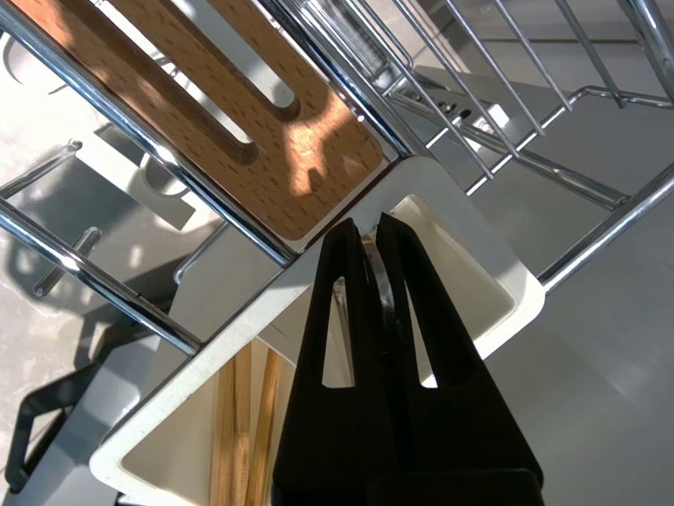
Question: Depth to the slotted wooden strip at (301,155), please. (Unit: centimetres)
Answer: 14.6 centimetres

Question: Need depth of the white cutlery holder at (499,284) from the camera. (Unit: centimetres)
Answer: 16.9 centimetres

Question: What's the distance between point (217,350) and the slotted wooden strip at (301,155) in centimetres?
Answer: 6.9 centimetres

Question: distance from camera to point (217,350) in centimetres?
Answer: 16.1 centimetres

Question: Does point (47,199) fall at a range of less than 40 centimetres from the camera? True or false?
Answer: false

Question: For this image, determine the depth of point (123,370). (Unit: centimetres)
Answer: 56.4 centimetres

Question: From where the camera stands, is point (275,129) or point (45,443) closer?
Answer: point (275,129)

